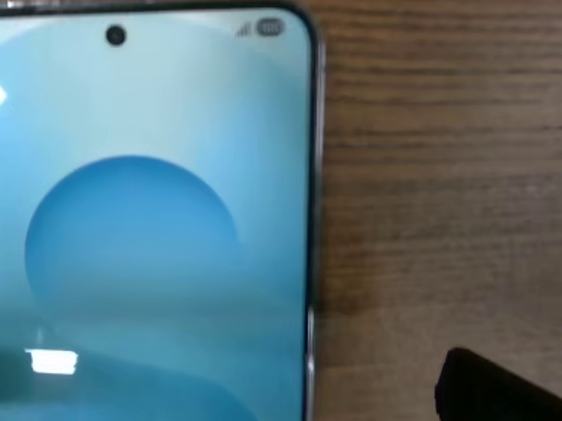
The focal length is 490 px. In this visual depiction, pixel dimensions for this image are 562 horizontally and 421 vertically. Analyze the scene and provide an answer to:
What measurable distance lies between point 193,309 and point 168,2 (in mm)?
62

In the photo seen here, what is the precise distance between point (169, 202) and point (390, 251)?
0.051 metres

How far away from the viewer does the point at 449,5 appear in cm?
10.0

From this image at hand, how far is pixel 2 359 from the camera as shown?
0.312 ft

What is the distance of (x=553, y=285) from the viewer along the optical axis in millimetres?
126

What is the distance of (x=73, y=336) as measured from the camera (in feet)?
0.319

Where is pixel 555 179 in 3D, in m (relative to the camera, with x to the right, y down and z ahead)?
(0.060, -0.007, 0.118)

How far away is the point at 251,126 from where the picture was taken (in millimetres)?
94

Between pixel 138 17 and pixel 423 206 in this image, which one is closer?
pixel 138 17

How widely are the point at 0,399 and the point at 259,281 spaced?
6.2cm

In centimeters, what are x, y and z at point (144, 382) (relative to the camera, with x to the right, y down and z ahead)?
(-3.0, 3.8, 10.4)

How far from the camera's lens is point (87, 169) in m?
0.088

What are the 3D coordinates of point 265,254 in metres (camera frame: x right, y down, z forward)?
(-0.004, 0.009, 0.102)

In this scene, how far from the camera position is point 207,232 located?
9.8 centimetres

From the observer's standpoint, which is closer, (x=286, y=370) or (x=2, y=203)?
(x=2, y=203)

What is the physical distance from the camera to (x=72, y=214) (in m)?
0.090

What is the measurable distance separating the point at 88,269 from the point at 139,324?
1.6 centimetres

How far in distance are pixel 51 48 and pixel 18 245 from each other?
0.039m

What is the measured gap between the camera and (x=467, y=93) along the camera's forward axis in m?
0.107

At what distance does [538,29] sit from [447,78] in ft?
0.069

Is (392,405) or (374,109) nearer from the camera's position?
(374,109)
